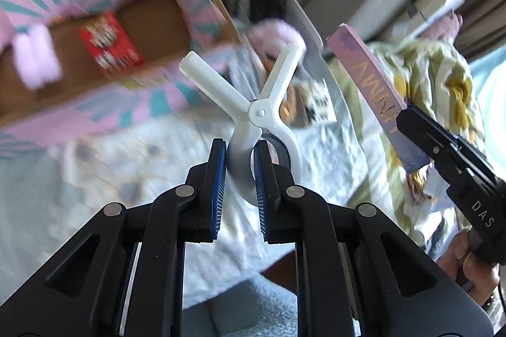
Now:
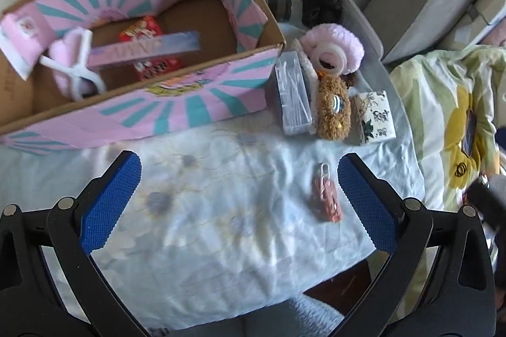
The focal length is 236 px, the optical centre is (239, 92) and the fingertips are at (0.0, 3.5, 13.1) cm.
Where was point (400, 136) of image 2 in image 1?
[340, 120]
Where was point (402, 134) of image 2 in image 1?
[342, 118]
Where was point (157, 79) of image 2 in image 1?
[124, 74]
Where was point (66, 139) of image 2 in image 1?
[35, 138]
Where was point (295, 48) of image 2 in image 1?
[244, 43]
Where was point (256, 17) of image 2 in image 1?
[213, 15]
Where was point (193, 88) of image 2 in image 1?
[160, 81]
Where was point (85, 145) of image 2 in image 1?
[51, 143]
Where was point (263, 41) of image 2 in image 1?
[219, 38]
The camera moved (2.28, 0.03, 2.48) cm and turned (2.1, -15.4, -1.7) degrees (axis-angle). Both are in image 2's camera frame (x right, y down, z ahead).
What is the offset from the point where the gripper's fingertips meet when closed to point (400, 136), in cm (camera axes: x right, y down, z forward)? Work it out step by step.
Match in image 1: (340, 120)
Lens distortion: too large to triangulate
Depth by eye ≈ 26.1 cm
Right of the camera ≈ 21.8 cm
Down from the camera ≈ 6.1 cm
Offset = (right, down, depth) - fingertips = (21.8, 6.1, 26.1) - (0.0, 3.5, 13.1) = (21.8, 2.6, 13.0) cm
Between the fingers? no
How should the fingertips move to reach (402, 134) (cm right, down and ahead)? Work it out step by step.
Match in image 1: (342, 118)
Lens distortion: too large to triangulate
Depth by eye ≈ 26.2 cm
Right of the camera ≈ 22.2 cm
Down from the camera ≈ 5.7 cm
Offset = (right, down, depth) - fingertips = (22.2, 5.7, 26.2) - (0.0, 3.5, 13.1) = (22.2, 2.2, 13.1) cm
Between the fingers? no
